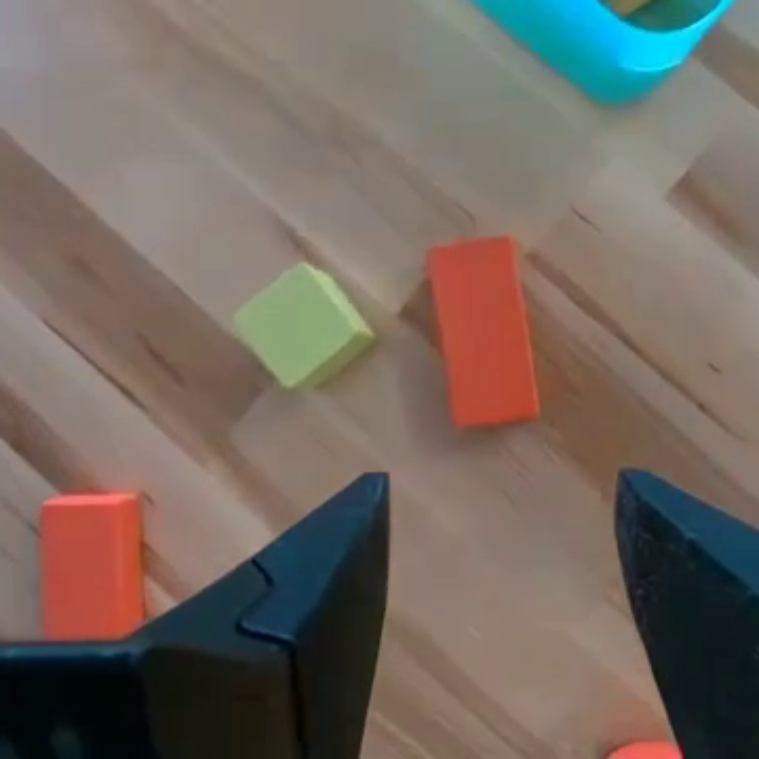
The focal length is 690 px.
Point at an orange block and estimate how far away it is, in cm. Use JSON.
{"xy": [471, 266], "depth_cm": 22.7}
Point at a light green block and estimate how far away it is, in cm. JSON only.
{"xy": [302, 329], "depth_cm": 21.6}
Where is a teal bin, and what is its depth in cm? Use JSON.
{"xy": [616, 53], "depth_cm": 18.4}
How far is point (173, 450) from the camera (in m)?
0.25
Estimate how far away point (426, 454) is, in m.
0.24
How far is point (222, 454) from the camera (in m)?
0.25
